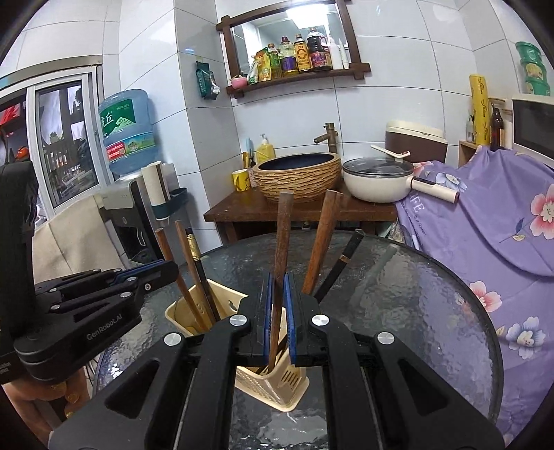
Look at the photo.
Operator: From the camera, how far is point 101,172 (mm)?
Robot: approx. 834 millimetres
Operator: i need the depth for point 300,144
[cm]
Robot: approx. 109.8 centimetres
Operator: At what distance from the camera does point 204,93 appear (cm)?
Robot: approx. 82.6 centimetres
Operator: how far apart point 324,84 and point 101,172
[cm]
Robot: approx. 126.1 centimetres
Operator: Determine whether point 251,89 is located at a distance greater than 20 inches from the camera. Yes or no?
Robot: yes
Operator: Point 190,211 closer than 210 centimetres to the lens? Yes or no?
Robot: yes
